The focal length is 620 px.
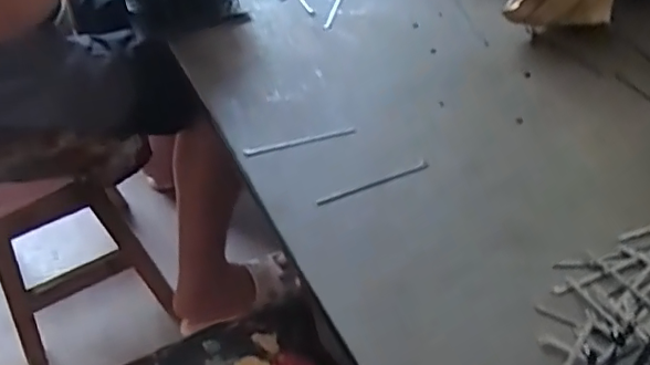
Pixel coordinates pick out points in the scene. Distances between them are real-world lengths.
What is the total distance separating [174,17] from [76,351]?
0.593 metres

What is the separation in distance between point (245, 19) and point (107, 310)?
540 mm

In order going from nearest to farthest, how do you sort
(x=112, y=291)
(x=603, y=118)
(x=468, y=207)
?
(x=468, y=207)
(x=603, y=118)
(x=112, y=291)

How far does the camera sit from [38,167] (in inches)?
31.45

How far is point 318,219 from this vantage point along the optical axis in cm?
53.2

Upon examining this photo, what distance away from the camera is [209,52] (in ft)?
2.533

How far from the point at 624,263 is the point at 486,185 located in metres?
0.135

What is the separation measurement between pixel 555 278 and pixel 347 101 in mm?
273

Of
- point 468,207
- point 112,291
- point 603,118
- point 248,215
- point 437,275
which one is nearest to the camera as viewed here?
point 437,275

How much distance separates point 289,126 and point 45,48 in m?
0.350

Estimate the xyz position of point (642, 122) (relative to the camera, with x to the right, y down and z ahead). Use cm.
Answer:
(32.0, -6.1, 62.3)

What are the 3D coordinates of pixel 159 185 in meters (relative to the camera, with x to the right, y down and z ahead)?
(-0.337, 0.006, 1.261)

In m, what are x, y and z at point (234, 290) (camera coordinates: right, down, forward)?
(-0.152, 0.181, 1.041)

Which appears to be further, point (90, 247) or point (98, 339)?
point (90, 247)

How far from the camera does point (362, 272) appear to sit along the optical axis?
497 millimetres

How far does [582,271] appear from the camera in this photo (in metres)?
0.470

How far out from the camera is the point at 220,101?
65.4cm

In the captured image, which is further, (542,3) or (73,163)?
(73,163)

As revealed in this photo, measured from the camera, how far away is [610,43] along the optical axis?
0.702m

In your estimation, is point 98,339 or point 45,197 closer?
point 45,197

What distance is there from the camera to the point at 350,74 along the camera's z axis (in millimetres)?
670

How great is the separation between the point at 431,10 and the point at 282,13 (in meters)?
0.191

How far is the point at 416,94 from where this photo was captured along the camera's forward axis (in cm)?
64.3
